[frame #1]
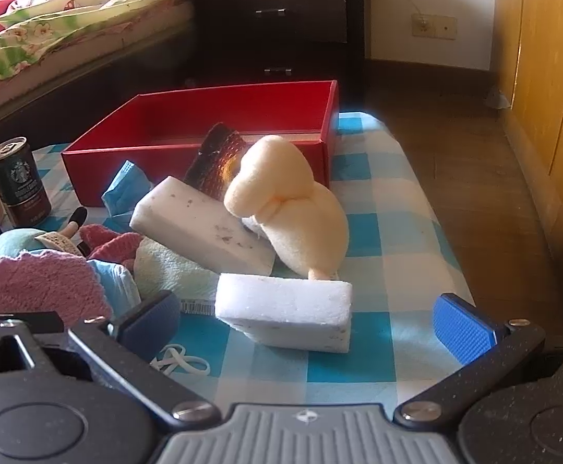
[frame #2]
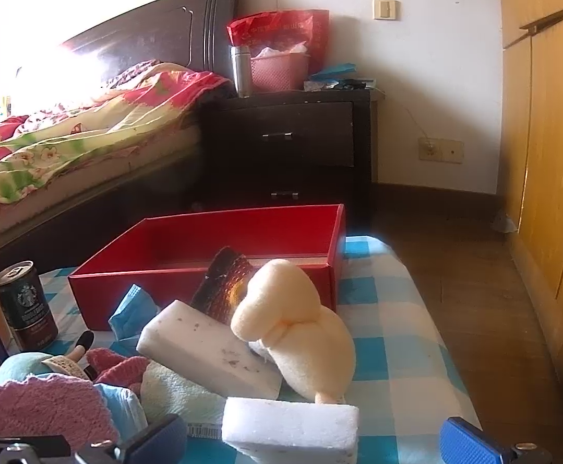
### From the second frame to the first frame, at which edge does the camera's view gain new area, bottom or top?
bottom

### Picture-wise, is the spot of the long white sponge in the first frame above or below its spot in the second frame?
above

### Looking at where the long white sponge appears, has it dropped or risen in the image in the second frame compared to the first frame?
dropped

